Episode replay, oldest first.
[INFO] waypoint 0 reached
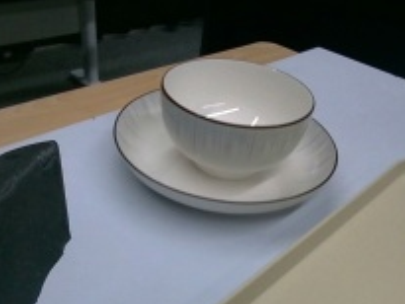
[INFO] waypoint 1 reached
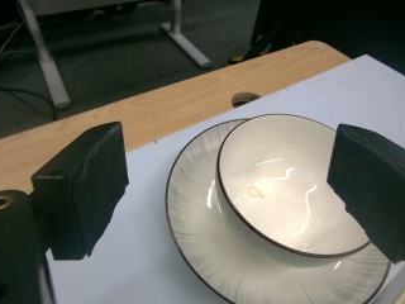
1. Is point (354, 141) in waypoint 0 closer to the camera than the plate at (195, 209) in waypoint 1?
No.
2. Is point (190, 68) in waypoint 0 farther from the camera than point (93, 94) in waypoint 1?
No.
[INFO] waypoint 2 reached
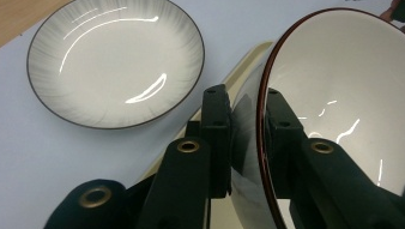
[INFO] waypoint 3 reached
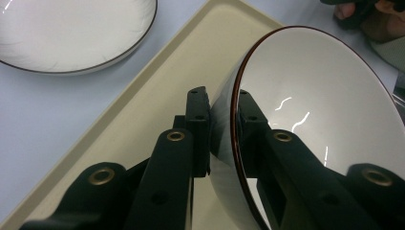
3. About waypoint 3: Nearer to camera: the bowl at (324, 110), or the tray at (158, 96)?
The bowl.
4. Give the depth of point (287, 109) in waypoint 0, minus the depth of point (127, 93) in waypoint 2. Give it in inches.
2.3 inches.
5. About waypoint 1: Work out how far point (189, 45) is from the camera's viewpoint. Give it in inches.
64.9 inches.
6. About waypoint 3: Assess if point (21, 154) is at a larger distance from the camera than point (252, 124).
Yes.
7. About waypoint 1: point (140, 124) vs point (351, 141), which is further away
Point (140, 124).
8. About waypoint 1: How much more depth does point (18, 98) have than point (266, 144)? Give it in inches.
42.6 inches.
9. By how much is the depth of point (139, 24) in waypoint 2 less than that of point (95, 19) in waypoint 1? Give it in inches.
58.5 inches.
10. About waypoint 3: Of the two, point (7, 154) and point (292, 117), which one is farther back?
Point (7, 154).
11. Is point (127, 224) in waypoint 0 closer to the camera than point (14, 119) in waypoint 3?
No.
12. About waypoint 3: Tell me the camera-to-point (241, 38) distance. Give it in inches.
10.4 inches.
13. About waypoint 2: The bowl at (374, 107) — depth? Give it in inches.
4.8 inches.
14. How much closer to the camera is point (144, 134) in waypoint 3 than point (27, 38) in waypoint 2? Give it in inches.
4.8 inches.
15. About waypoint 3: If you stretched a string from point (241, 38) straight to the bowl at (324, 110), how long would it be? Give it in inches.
6.5 inches.
